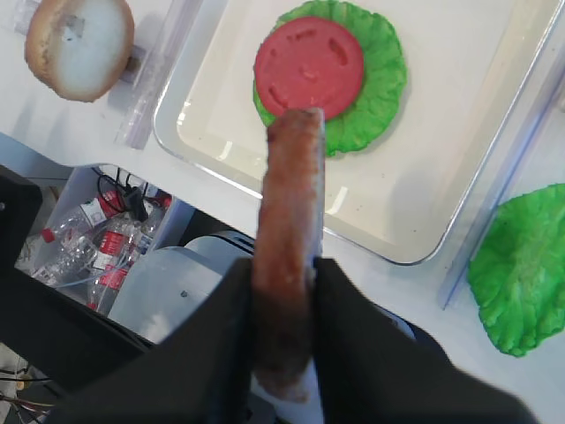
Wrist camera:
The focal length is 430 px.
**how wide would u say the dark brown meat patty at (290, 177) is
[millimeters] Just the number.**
14

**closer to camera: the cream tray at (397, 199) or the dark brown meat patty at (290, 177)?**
dark brown meat patty

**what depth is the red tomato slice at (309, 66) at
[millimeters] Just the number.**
329

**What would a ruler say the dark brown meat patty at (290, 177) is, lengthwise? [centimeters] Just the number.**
7.6

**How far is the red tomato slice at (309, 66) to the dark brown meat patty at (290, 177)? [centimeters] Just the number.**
24.4

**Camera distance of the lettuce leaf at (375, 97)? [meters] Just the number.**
0.325

